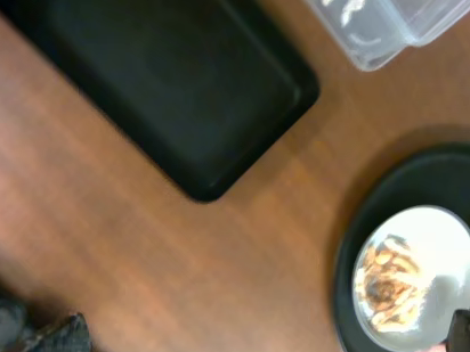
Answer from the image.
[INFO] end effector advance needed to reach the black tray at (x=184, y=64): 33.5 centimeters
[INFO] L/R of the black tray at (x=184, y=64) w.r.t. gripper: left
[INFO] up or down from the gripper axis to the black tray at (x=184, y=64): up
